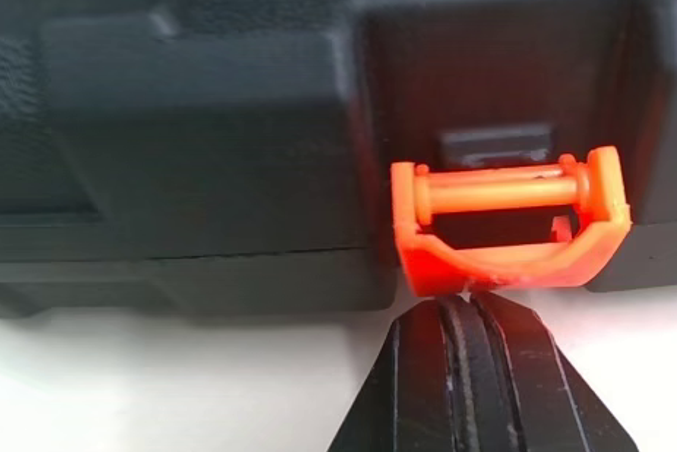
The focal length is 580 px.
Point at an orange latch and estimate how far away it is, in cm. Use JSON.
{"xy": [589, 187], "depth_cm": 6.9}
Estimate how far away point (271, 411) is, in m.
0.10
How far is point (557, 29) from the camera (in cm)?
6.3
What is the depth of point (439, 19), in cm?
6.2
